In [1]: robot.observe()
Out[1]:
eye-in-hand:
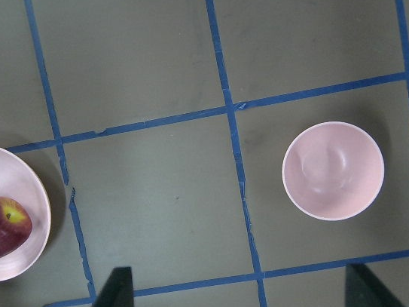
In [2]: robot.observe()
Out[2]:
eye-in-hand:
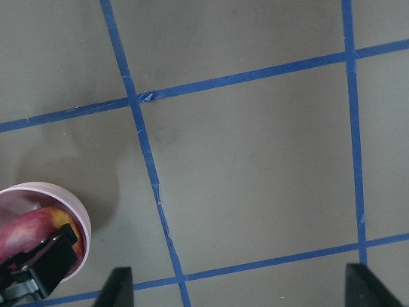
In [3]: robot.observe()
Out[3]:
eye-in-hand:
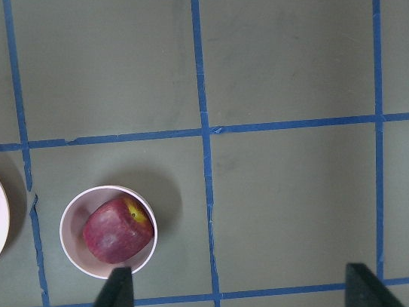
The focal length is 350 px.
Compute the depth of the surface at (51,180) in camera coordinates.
47.1 cm
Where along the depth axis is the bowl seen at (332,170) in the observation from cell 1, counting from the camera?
45.3 cm
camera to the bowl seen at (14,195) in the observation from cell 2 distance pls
37.1 cm
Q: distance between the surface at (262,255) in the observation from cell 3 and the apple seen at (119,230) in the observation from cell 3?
20.1 cm
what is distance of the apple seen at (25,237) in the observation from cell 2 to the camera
33.6 cm
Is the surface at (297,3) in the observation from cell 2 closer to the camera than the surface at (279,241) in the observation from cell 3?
Yep
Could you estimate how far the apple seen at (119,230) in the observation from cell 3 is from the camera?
41.2 cm
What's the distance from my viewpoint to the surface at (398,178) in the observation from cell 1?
45.4 cm
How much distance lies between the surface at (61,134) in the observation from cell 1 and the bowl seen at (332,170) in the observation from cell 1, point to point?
36.6 cm
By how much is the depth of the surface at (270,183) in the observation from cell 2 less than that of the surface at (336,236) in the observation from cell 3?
7.9 cm
